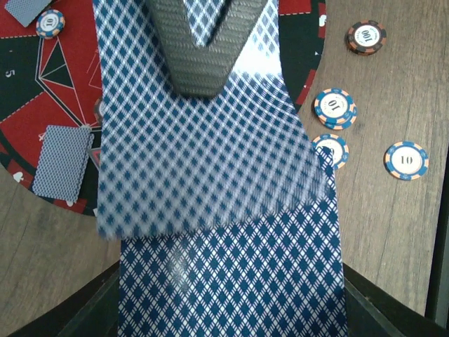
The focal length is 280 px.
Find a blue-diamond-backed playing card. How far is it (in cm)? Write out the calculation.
Position in the image: (264, 275)
Edges: (122, 242), (339, 242)
Size in pixels = 339 − 122 = 217 px
Actual size ≈ 5.8 cm
Distance from the camera = focal length × actual size ÷ size in pixels = 280 × 5.8 ÷ 217 = 7.5 cm
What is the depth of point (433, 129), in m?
0.279
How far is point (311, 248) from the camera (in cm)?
7.1
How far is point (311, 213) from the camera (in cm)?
7.3
